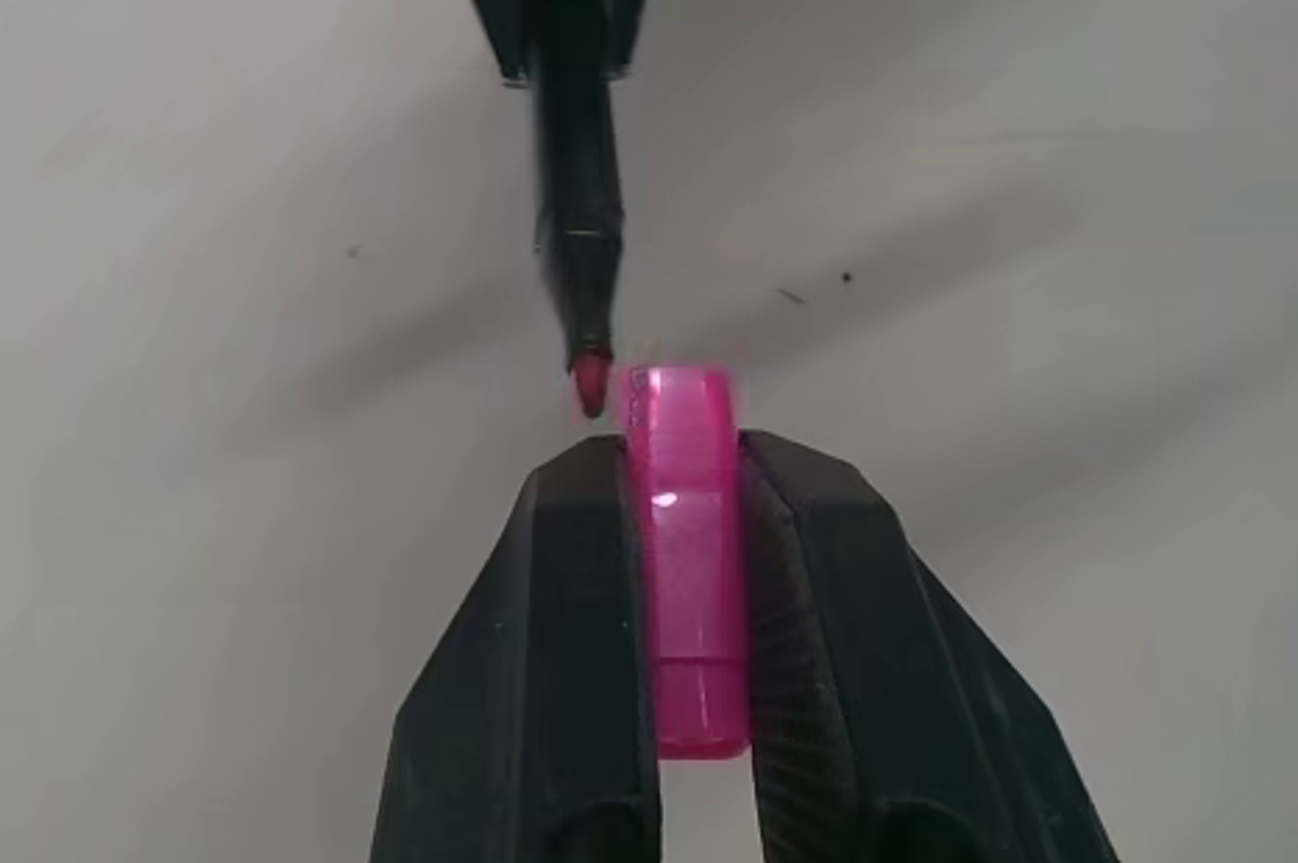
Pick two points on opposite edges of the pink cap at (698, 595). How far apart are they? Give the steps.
Real span ≈ 3.3 cm
Endpoints: (675, 369), (715, 757)
Span in pixels = √((715 − 675)² + (757 − 369)²) = 390 px
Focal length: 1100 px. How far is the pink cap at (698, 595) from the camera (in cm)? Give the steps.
Distance from the camera = focal length × real span ÷ span in pixels = 1100 × 3.3 ÷ 390 = 9.3 cm
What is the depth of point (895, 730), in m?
0.062
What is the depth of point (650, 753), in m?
0.062
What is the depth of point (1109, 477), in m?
0.156
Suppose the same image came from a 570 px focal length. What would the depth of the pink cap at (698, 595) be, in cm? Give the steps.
Distance from the camera = focal length × real span ÷ span in pixels = 570 × 3.3 ÷ 390 = 4.8 cm
